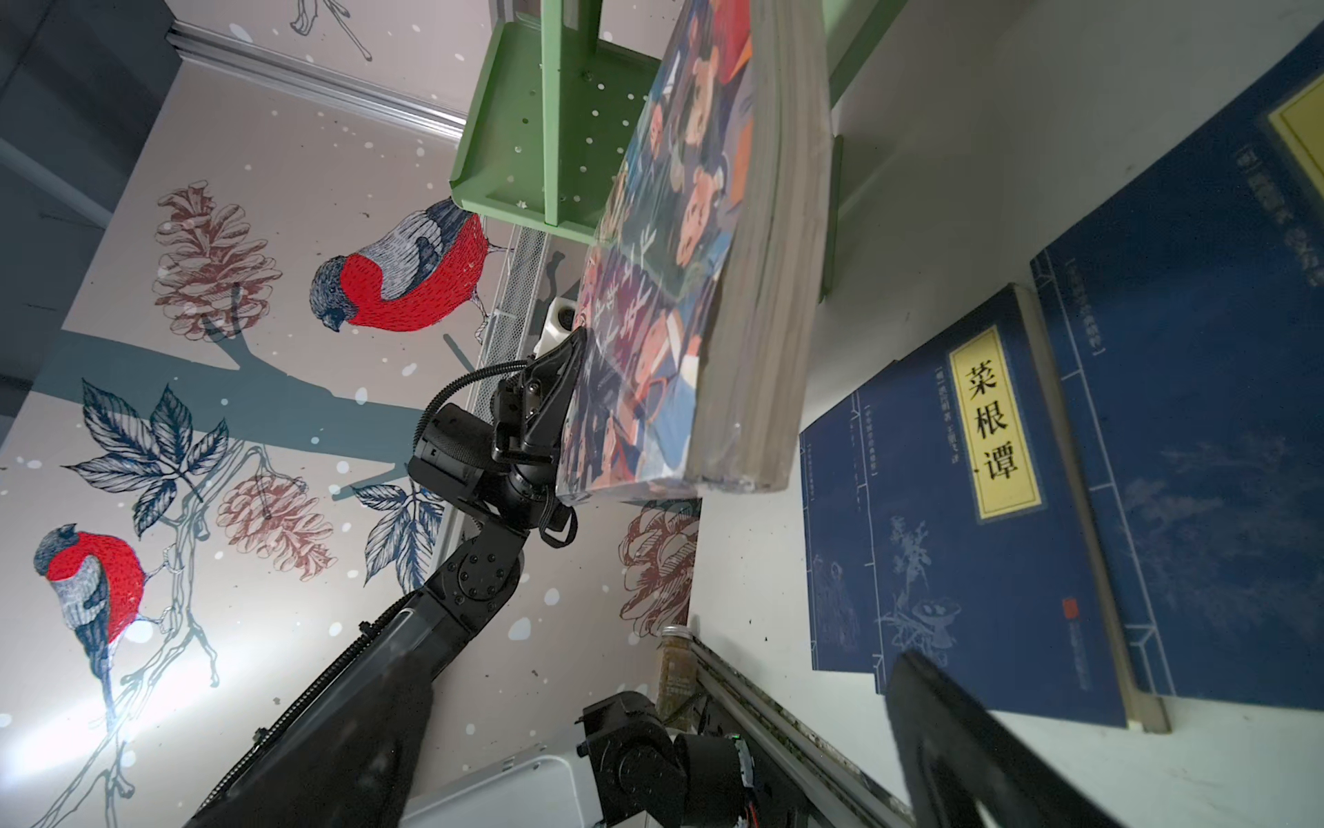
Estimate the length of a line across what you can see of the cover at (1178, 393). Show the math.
Physical size ≈ 19.1 cm
Endpoints: (1178, 145), (1178, 695)
Apparent size = 695 - 145 = 550 px
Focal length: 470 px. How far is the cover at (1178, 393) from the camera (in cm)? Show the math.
Distance = focal length * physical size / apparent size = 470 * 19.1 / 550 = 16.3 cm
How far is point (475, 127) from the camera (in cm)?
41.5
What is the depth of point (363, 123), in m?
0.796
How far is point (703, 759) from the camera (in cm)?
40.0
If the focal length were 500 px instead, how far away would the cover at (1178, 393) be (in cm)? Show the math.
Distance = focal length * physical size / apparent size = 500 * 19.1 / 550 = 17.4 cm
